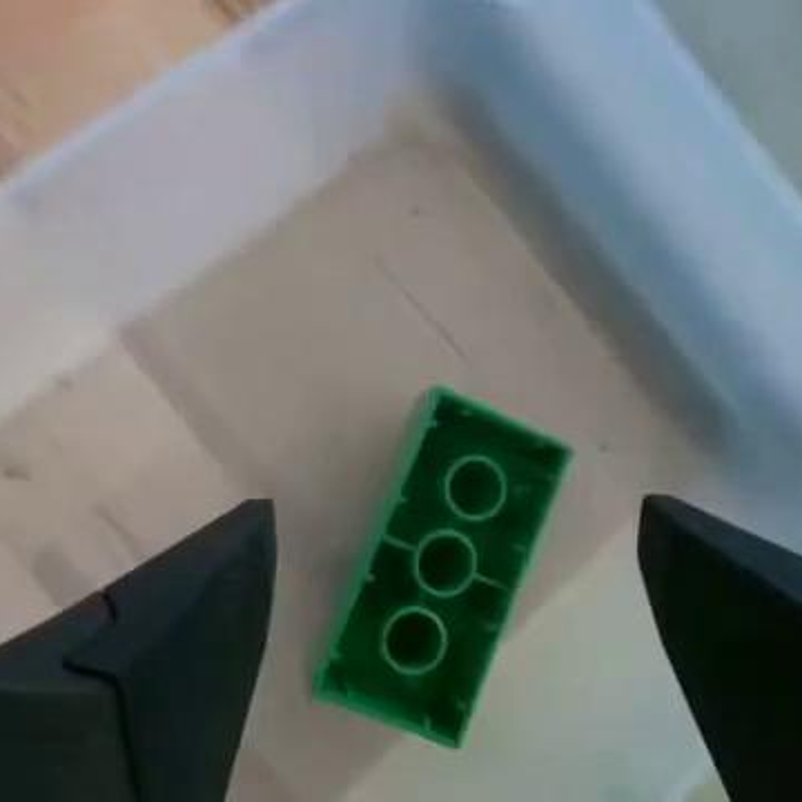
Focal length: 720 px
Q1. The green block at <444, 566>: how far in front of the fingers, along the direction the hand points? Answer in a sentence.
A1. I'd say 0.030 metres.

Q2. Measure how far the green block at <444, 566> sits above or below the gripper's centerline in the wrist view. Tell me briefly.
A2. Estimate: 0.027 metres down.

